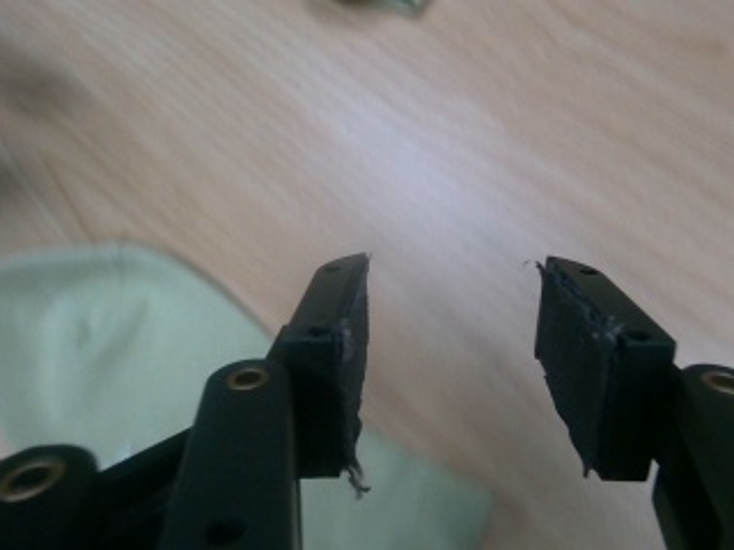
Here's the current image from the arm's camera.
Is the spot at pixel 492,104 more distant from the camera than 10 cm? Return a boolean.
Answer: true
Work out how far the spot at pixel 489,120 is from the sock at 104,333. (Unit: centimeters) Answer in a sentence.
Answer: The vector from the spot at pixel 489,120 to the sock at 104,333 has a length of 15.9 cm.
distance from camera to the spot at pixel 432,42 in centimeters? Answer in a sentence.
Answer: The z-distance from the camera to the spot at pixel 432,42 is 21.0 cm.
depth of the sock at 104,333
(Unit: centimeters) Answer in a sentence.
Answer: The photo places the sock at 104,333 at a depth of 17.1 cm.
Quick one: depth of the spot at pixel 489,120 in centimeters? Answer in a sentence.
Answer: The spot at pixel 489,120 is at a depth of 19.4 cm.
